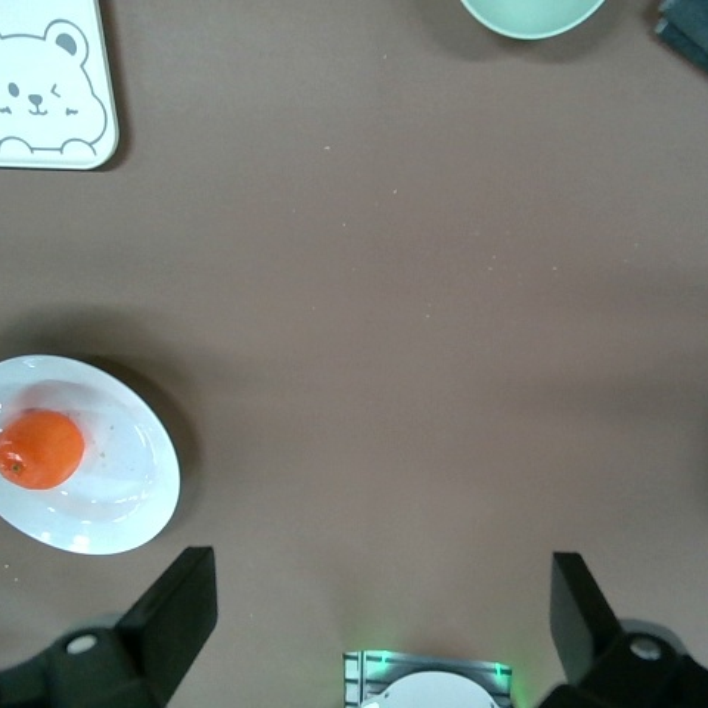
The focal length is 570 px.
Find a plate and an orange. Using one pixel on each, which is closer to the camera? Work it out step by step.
Plate: pixel (118, 497), depth ≈ 59.9 cm
Orange: pixel (40, 449), depth ≈ 53.7 cm
Comparison: 53.7 < 59.9
Closer to the camera: orange
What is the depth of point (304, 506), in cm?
60.0
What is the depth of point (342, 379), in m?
0.544
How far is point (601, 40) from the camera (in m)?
0.428
